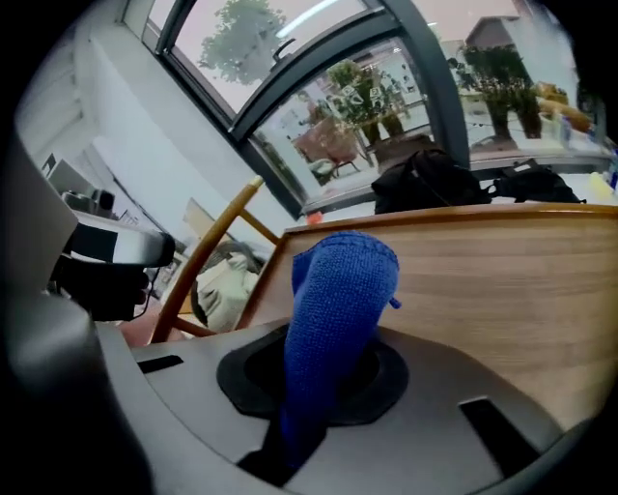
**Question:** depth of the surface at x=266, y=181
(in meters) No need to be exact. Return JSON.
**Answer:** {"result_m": 0.78}

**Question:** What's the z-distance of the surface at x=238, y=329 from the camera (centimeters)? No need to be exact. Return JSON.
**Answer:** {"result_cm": 23}

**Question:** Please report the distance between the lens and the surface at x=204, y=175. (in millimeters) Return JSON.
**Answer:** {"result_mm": 532}

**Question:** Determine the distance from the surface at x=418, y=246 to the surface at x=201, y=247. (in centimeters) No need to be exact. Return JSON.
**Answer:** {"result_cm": 31}

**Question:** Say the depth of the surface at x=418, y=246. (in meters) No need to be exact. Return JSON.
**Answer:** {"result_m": 0.15}

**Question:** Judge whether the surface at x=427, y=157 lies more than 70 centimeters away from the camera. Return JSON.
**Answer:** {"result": false}

